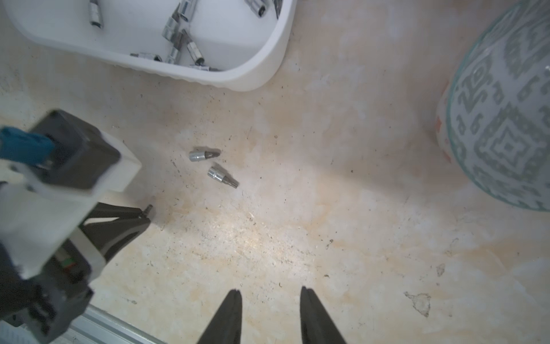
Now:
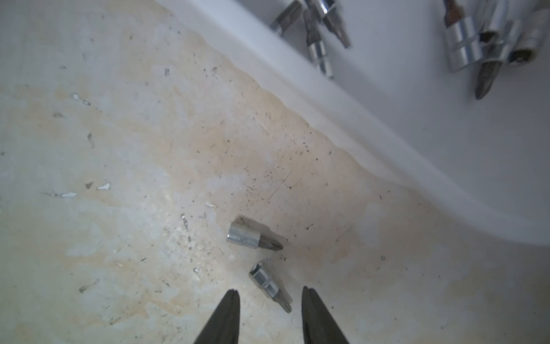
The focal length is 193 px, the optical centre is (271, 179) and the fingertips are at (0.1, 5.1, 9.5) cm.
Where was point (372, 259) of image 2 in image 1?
[270, 140]
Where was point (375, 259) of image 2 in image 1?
[272, 139]
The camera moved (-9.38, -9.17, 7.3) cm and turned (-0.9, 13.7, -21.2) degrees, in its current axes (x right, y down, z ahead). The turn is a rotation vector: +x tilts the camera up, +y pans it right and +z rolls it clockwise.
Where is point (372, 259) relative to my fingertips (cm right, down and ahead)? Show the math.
Same point in image 1: (270, 140)
Lens distortion: small
With the camera's turn undone = (270, 140) rotated by (0.9, -13.7, 21.2) degrees = (239, 130)
Shift in x = 239 - 372 = -133 px
Pixels from centre = 239 - 271 = -32 px
Depth = (focal length * move right - pixels from centre * move ahead) / shift = (193 * (-9.38) - (-32) * 7.3) / (-133) = (-1810.34 - (-233.6)) / (-133) = -1576.74 / (-133) = 11.9 cm
Right of the camera ≈ 6.2 cm
Down from the camera ≈ 4.6 cm
From the fingertips = (right, down, depth) - fingertips = (6.2, 4.6, 11.9) - (0.1, 5.1, 9.5) = (6.1, -0.5, 2.4) cm
Between the fingers? no
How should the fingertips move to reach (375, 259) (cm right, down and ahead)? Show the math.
Same point in image 1: (272, 139)
Lens distortion: small
With the camera's turn undone = (272, 139) rotated by (0.9, -13.7, 21.2) degrees = (242, 130)
Shift in x = 242 - 375 = -133 px
Pixels from centre = 242 - 271 = -29 px
Depth = (focal length * move right - pixels from centre * move ahead) / shift = (193 * (-9.38) - (-29) * 7.3) / (-133) = (-1810.34 - (-211.7)) / (-133) = -1598.64 / (-133) = 12.0 cm
Right of the camera ≈ 6.5 cm
Down from the camera ≈ 4.6 cm
From the fingertips = (right, down, depth) - fingertips = (6.5, 4.6, 12.0) - (0.1, 5.1, 9.5) = (6.4, -0.5, 2.5) cm
Between the fingers? no
